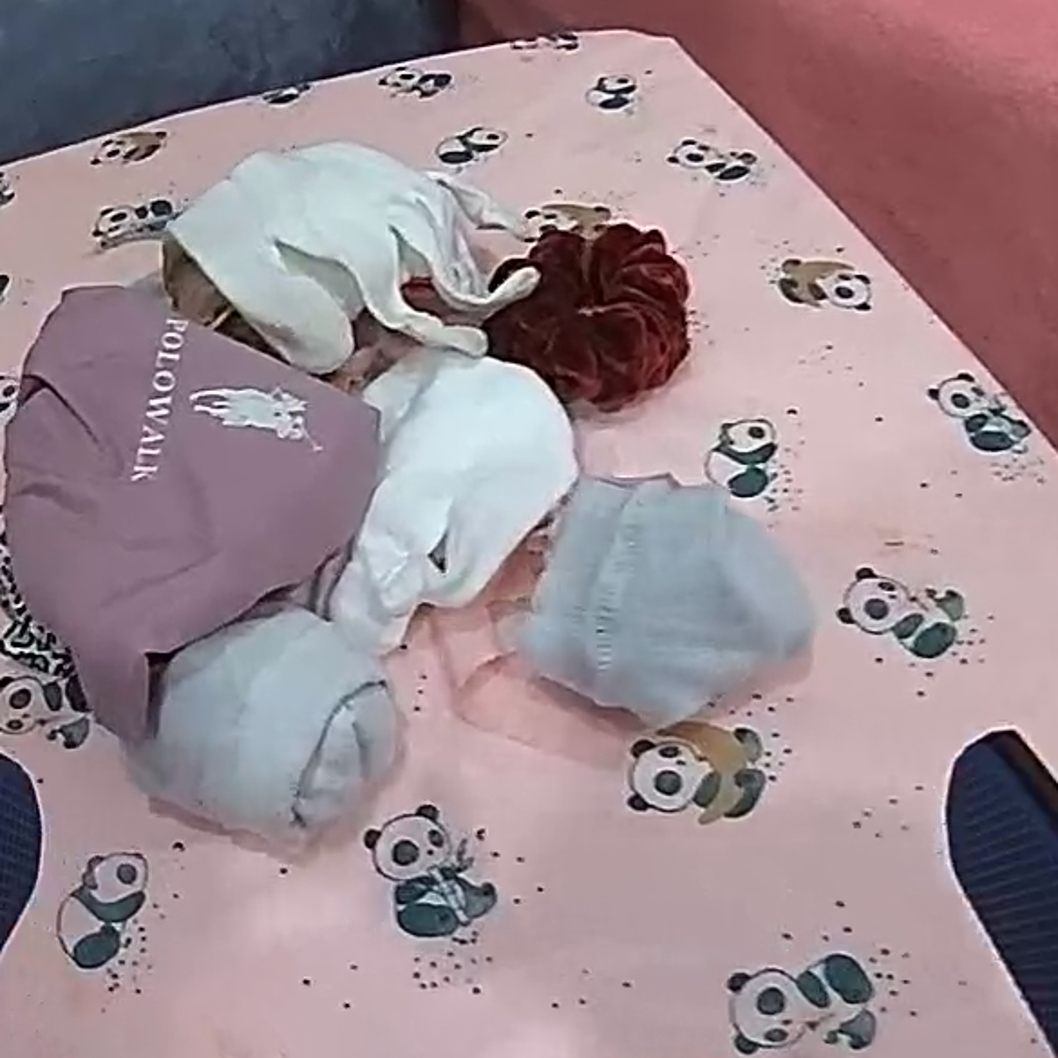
* **range the purple cloth at (x=183, y=472) to the dark red scrunchie at (x=606, y=326):** 5in
* **depth to the purple cloth:** 11in
